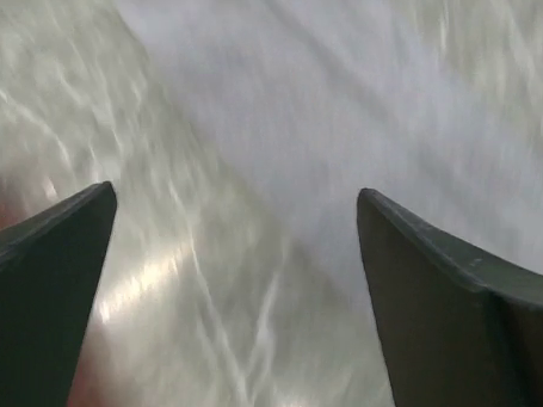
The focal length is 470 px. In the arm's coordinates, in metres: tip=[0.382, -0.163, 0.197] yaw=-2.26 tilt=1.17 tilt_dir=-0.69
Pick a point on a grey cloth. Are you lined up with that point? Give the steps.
Grey cloth: pixel (338, 105)
Spot straight below the gripper: (240, 244)
Error right in the image ~ 0.073 m
Error up in the image ~ 0.105 m
Image right, in the arm's axes = (cos(yaw), sin(yaw)) = (cos(-2.26), sin(-2.26)) = (-0.636, -0.772)
Image up, in the arm's axes = (-sin(yaw), cos(yaw)) = (0.772, -0.636)
Move = error right * image right + error up * image up = 0.073 * (-0.636, -0.772) + 0.105 * (0.772, -0.636) = (0.035, -0.123) m
New position = tip + move = (0.382, -0.163) + (0.035, -0.123) = (0.417, -0.286) m
Length of the move = sqrt(0.035**2 + (-0.123)**2) = 0.128 m
Lined up (within 0.02 m)? 0.128 >= 0.02, so no
